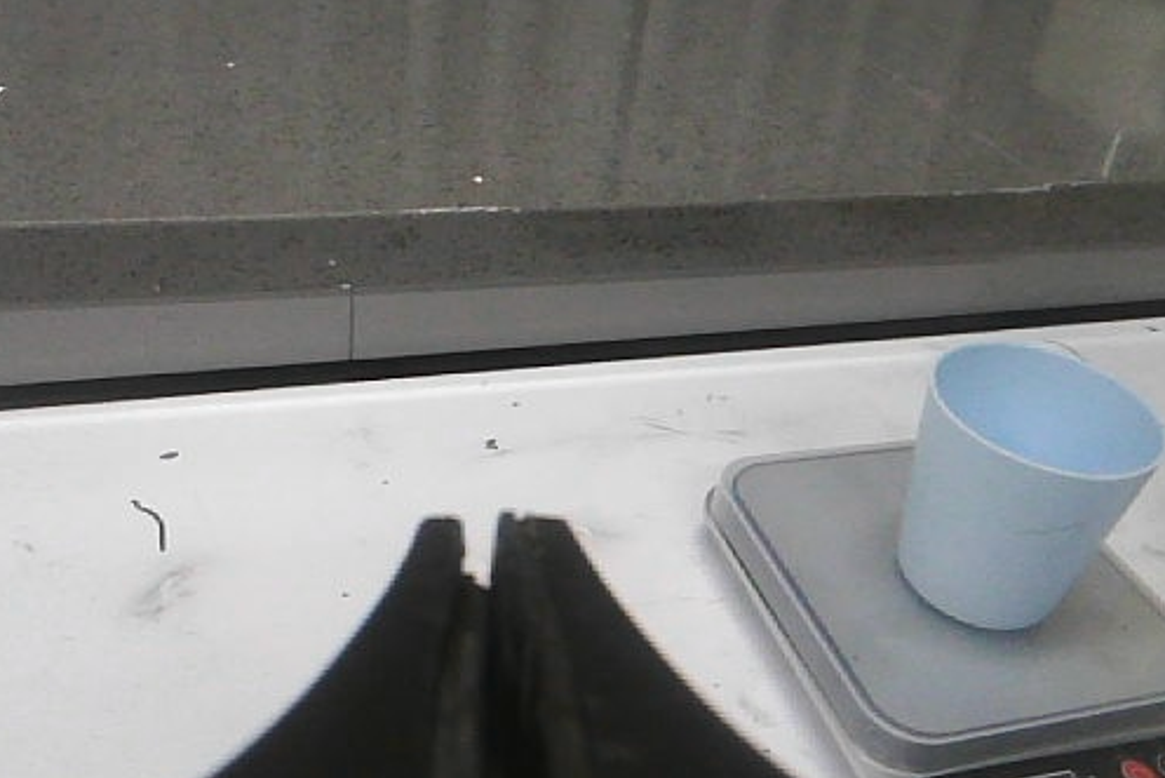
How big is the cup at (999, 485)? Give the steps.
Physical size ≈ 10.1 cm
Edges: (925, 597), (1081, 362)
Apparent size = sqrt((1081 - 925)^2 + (597 - 362)^2) = 282 px
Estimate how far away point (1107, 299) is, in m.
0.69
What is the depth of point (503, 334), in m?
0.59
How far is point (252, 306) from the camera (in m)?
0.54
